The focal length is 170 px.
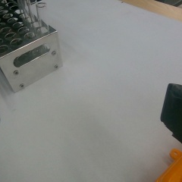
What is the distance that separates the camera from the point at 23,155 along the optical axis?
0.662 ft

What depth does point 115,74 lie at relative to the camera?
0.962 feet

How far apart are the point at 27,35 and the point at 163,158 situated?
24.9 centimetres

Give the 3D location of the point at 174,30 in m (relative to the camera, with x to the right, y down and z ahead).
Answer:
(0.172, -0.127, 0.372)

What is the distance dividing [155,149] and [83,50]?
0.220 metres

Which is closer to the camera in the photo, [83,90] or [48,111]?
[48,111]

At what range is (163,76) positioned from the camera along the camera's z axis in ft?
0.947

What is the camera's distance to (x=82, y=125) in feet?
0.755

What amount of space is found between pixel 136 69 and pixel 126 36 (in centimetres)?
10.0

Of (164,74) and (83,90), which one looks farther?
(164,74)

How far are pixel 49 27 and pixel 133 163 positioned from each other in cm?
22.6

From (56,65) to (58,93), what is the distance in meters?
0.059

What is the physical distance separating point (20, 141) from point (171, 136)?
7.70 inches

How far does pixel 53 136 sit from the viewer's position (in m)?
0.219

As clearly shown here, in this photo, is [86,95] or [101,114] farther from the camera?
[86,95]

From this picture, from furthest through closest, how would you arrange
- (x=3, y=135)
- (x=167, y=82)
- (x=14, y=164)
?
(x=167, y=82) → (x=3, y=135) → (x=14, y=164)

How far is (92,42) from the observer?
35.2 centimetres

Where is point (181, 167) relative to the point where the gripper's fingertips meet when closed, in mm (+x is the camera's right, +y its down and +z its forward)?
(84, 60, 40)

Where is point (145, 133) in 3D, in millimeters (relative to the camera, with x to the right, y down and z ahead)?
(70, 55, 224)

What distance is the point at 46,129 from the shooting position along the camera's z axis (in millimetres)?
225

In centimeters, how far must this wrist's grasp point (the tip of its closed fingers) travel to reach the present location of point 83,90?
15.8

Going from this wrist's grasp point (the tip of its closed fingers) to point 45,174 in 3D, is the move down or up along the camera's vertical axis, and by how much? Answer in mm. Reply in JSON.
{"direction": "down", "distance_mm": 92}

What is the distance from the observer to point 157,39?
354mm

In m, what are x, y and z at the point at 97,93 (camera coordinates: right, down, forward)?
(0.009, 0.004, 0.266)

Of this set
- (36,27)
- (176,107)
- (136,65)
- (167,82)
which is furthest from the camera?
(136,65)

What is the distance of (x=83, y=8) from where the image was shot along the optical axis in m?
0.450

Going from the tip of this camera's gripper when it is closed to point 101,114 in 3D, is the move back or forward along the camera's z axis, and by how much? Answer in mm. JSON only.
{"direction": "forward", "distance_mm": 129}
